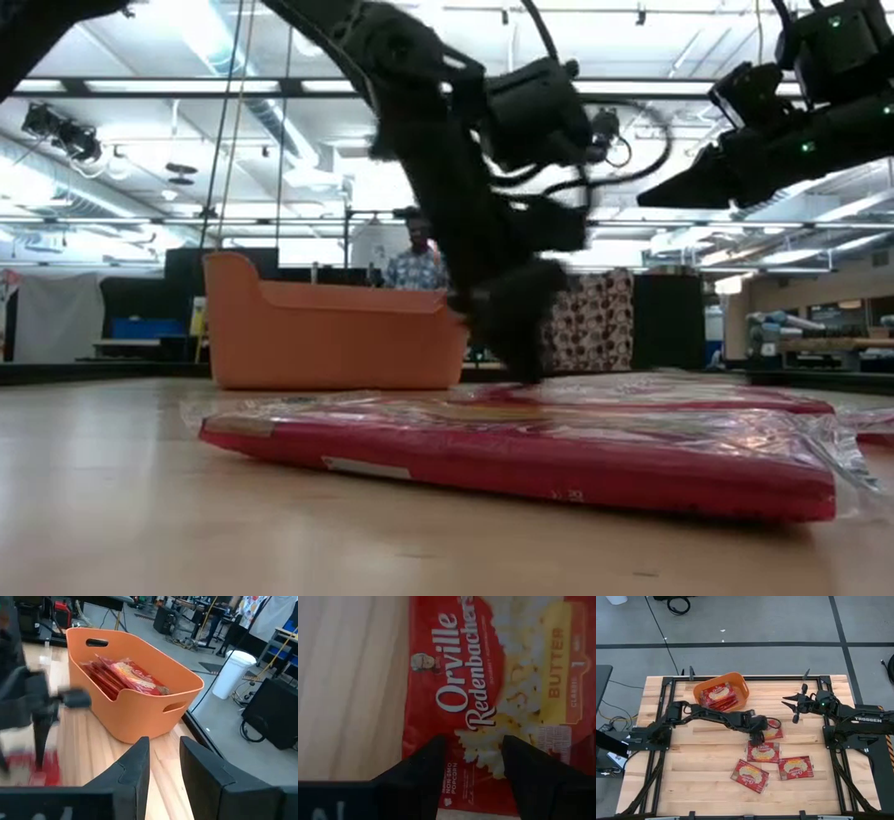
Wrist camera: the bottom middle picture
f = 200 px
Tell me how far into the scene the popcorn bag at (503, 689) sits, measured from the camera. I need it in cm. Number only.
10.2
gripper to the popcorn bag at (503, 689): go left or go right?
right
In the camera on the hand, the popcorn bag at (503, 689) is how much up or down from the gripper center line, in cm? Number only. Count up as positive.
3.0
